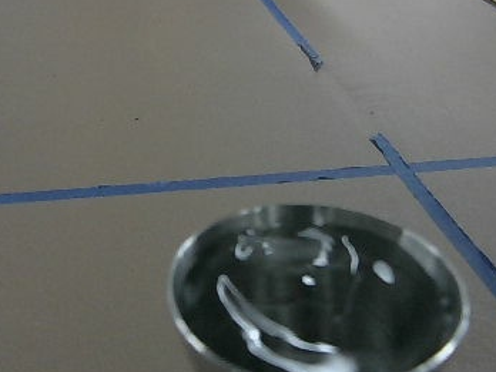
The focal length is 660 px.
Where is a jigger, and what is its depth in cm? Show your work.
Pixel: (318, 314)
Edges: (184, 337), (461, 337)
Apparent size = 461 - 184 = 277 px
Physical size ≈ 6.3 cm
Distance = focal length · physical size / apparent size = 660 · 6.3 / 277 = 15.0 cm
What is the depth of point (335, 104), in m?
0.452
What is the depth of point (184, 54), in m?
0.527
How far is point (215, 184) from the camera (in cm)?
35.6
